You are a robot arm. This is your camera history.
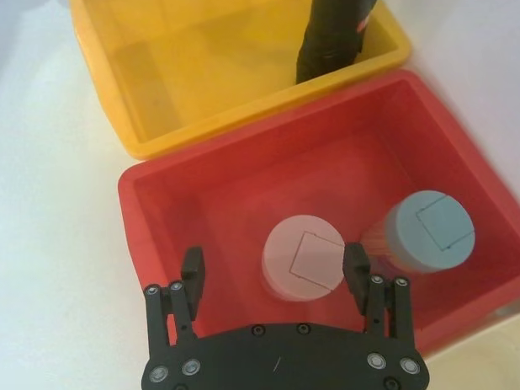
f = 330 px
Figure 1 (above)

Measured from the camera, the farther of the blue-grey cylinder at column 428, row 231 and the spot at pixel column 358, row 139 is the spot at pixel column 358, row 139.
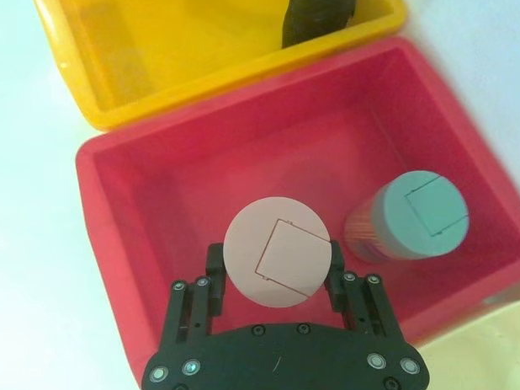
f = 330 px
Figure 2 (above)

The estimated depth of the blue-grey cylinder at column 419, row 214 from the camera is 18.2 cm.
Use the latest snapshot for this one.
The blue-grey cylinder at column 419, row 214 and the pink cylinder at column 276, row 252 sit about 8.8 cm from each other.
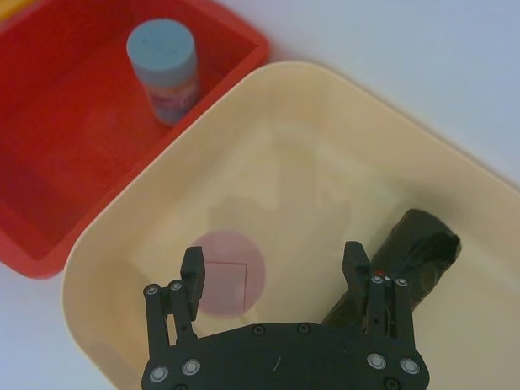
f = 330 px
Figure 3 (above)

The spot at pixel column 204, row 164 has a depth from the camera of 26.9 cm.
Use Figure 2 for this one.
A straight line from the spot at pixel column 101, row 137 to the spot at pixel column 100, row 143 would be 0.4 cm long.
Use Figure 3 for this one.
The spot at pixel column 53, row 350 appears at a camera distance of 24.4 cm.
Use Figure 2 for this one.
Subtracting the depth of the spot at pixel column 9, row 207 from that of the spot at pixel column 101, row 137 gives -5.4 cm.
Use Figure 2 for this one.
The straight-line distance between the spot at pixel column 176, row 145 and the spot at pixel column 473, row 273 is 20.8 cm.
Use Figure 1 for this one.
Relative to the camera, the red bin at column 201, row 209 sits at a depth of 28.1 cm.
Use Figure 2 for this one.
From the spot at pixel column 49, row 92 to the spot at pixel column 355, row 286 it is 28.2 cm.
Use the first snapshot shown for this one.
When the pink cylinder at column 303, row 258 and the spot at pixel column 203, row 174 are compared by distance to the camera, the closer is the pink cylinder at column 303, row 258.
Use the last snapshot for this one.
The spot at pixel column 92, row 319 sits 19.5 cm from the camera.
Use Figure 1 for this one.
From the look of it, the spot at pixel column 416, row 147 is 27.0 cm from the camera.
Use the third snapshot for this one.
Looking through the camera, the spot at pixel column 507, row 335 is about 26.7 cm away.
